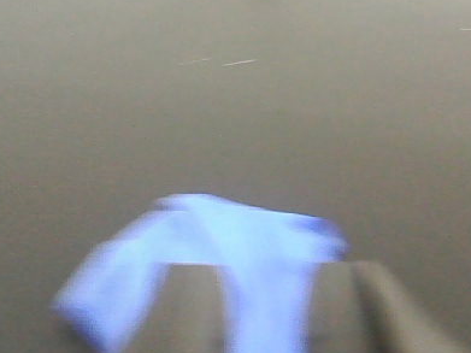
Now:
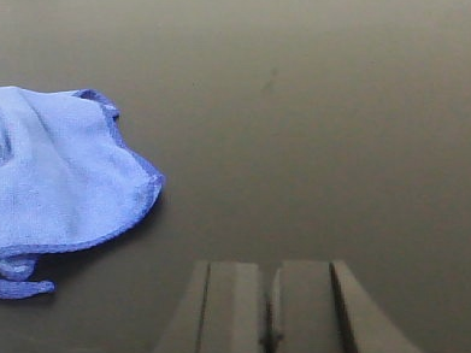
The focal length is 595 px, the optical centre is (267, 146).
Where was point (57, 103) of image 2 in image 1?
[293, 232]
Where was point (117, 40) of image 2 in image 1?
[352, 137]
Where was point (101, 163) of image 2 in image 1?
hidden
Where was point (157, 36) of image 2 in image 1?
[392, 140]
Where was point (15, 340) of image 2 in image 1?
out of view
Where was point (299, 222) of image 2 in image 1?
out of view
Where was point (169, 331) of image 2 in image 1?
on the gripper
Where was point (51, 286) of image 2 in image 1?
out of view
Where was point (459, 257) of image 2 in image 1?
out of view
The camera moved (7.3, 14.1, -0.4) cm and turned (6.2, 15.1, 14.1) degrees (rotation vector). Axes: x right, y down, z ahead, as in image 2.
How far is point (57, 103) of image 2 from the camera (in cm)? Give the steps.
Match in image 1: (293, 232)
Lens distortion: small
Without the rotation = (293, 232) rotated by (-6.2, -15.1, -14.1) degrees = (164, 311)
Shift in y = 311 - 103 = 208 px
Pixels from centre = 311 - 146 = 165 px
Depth = (focal length * move down - pixels from centre * move ahead) / shift = (595 * 14.1 - 165 * (-0.4)) / 208 = (8389.5 - (-66)) / 208 = 8455.5 / 208 = 40.7 cm
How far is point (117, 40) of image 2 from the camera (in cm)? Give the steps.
Match in image 1: (352, 137)
Lens distortion: small
Without the rotation = (352, 137) rotated by (-6.2, -15.1, -14.1) degrees = (199, 200)
Shift in y = 200 - 40 = 160 px
Pixels from centre = 200 - 146 = 54 px
Depth = (focal length * move down - pixels from centre * move ahead) / shift = (595 * 14.1 - 54 * (-0.4)) / 160 = (8389.5 - (-21.6)) / 160 = 8411.1 / 160 = 52.6 cm
